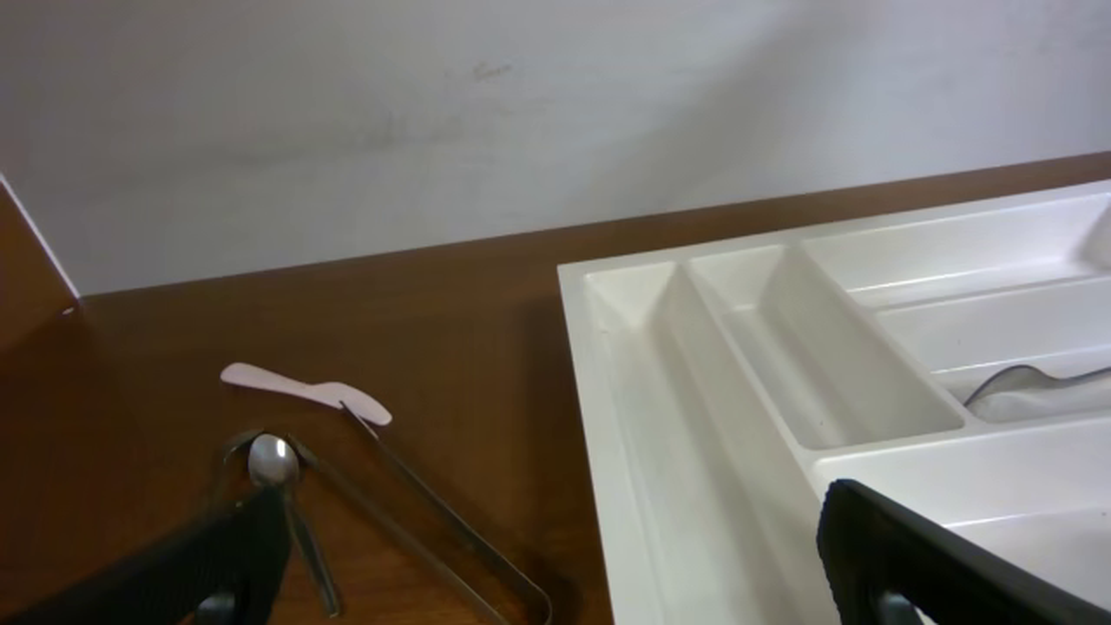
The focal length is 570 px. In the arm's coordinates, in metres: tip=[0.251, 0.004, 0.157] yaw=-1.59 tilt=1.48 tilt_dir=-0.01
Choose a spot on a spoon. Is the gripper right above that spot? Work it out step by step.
Spoon: at (271, 457)
Going straight down, the gripper lands: below the image
Offset right in the image ≈ -0.196 m
Offset up in the image ≈ 0.185 m
Image right, in the arm's axes = (cos(yaw), sin(yaw)) = (cos(-1.59), sin(-1.59)) = (-0.019, -1.000)
Image up, in the arm's axes = (-sin(yaw), cos(yaw)) = (1.000, -0.019)
Move = offset right × image right + offset up × image up = -0.196 × (-0.019, -1.000) + 0.185 × (1.000, -0.019) = (0.189, 0.192) m
New position = tip + move = (0.251, 0.004) + (0.189, 0.192) = (0.440, 0.196) m
Length of the move = √(0.189² + 0.192²) = 0.269 m
Lined up (within 0.02 m)? 0.269 ≥ 0.02, so no
